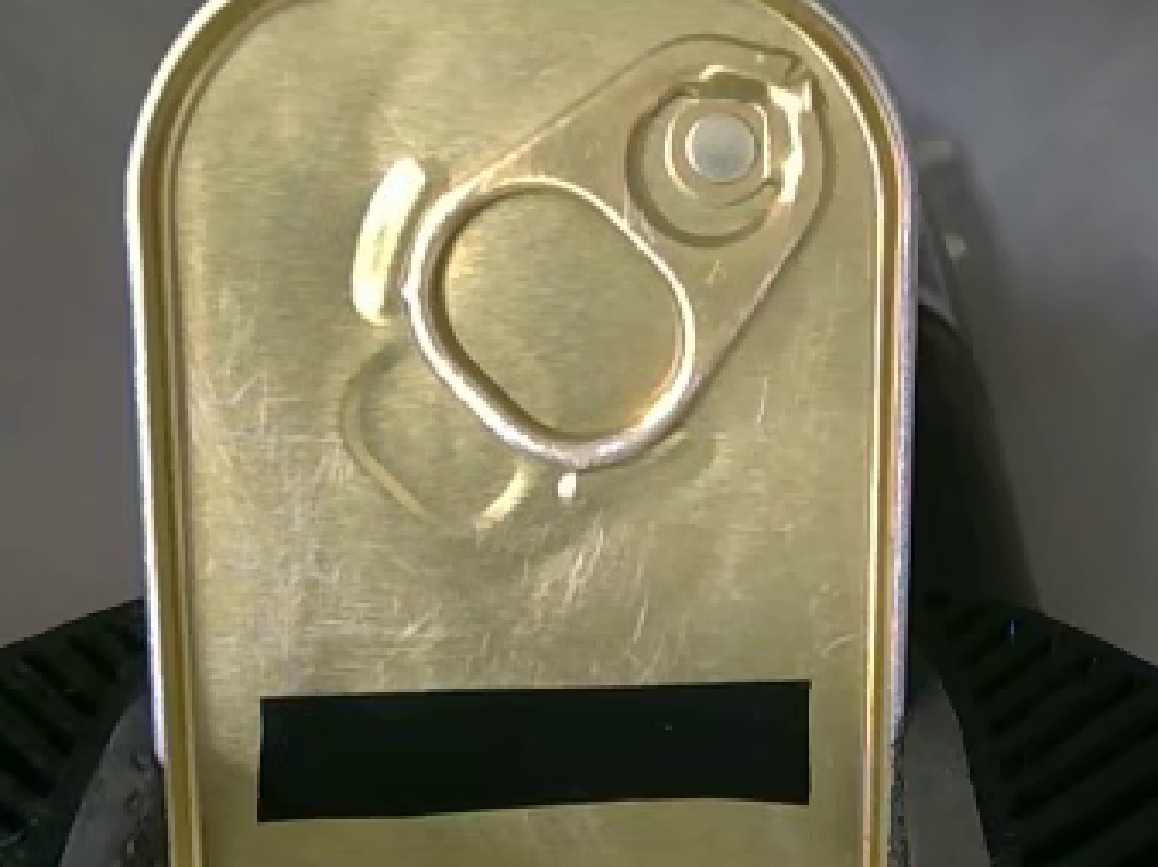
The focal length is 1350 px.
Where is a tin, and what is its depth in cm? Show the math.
Location: (519, 234)
Endpoints: (152, 601), (902, 601)
Apparent span = 902 - 152 = 750 px
Physical span ≈ 5.3 cm
Depth = focal length × physical span / apparent span = 1350 × 5.3 / 750 = 9.5 cm
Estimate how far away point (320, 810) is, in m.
0.096
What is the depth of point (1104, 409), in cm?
27.5
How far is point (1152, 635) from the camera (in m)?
0.255
